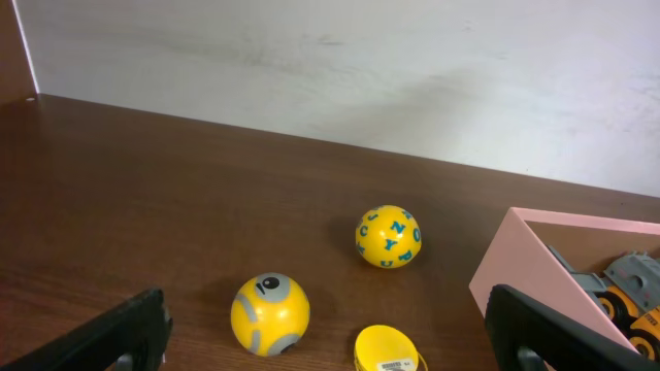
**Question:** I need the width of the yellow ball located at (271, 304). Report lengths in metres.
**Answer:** 0.055 meters.

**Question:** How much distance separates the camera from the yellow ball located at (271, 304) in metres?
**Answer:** 0.227 meters.

